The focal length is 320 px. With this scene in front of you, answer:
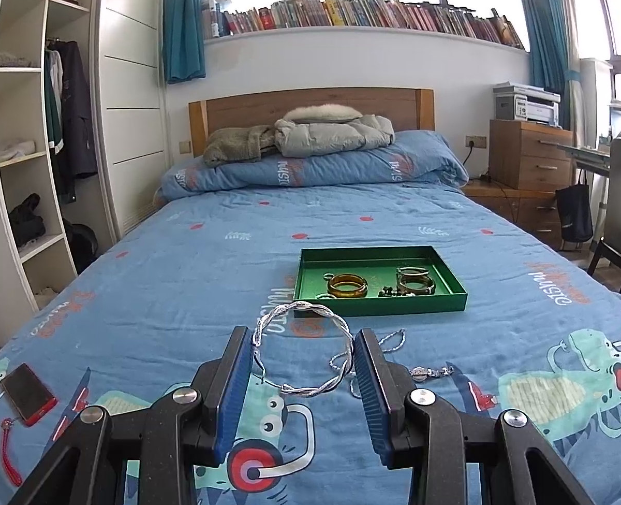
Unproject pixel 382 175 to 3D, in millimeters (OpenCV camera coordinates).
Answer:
(351, -373, 1490)

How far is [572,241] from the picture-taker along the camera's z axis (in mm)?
1428

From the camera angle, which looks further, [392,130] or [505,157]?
[505,157]

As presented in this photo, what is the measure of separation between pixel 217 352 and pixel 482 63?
232.6 centimetres

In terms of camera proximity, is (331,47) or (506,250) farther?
(331,47)

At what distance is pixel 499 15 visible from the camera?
4.936ft

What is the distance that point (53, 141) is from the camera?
0.997m

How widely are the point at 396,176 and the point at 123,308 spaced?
4.325 feet

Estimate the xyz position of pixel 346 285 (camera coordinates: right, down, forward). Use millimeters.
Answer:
(69, 63, 604)

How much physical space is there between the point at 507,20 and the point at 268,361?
2.591 metres

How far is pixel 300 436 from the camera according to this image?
32.0 cm

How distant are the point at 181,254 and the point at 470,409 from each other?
76.5 cm

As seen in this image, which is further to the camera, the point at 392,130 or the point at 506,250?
the point at 392,130

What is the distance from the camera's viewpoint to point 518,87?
1476 mm

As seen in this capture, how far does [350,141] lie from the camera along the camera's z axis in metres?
1.466

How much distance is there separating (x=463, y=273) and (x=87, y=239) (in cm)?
166.2

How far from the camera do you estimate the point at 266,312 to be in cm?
54.2

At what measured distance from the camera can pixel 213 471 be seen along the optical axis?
27.4 cm

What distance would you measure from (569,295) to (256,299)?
2.121 ft

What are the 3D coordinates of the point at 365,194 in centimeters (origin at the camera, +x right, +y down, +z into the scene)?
(23.3, -24.4, 132.0)

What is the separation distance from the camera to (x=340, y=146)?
57.84 inches

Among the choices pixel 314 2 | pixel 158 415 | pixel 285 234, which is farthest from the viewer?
pixel 314 2

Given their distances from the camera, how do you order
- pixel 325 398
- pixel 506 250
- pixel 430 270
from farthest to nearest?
pixel 506 250
pixel 430 270
pixel 325 398
